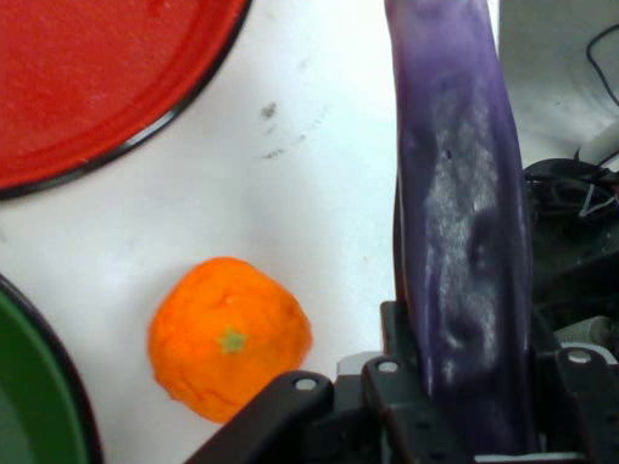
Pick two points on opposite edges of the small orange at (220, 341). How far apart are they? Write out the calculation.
Physical size: about 5.4 cm
Edge pixels: (169, 393), (278, 285)
Apparent size = sqrt((278 - 169)^2 + (393 - 285)^2) = 153 px
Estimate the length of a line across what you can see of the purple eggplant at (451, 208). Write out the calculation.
Physical size: about 2.9 cm
Edge pixels: (399, 212), (525, 204)
Apparent size = sqrt((525 - 399)^2 + (212 - 204)^2) = 126 px
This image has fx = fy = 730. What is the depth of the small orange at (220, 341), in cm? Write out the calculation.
Depth = focal length * physical size / apparent size = 730 * 5.4 / 153 = 25.8 cm
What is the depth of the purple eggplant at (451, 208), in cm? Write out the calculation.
Depth = focal length * physical size / apparent size = 730 * 2.9 / 126 = 16.8 cm
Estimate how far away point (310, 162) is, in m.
0.32
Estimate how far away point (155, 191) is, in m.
0.31
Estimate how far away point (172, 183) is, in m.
0.31
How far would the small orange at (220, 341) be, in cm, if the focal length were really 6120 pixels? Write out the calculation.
Depth = focal length * physical size / apparent size = 6120 * 5.4 / 153 = 216.0 cm
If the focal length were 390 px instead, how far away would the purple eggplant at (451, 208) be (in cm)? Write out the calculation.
Depth = focal length * physical size / apparent size = 390 * 2.9 / 126 = 9.0 cm
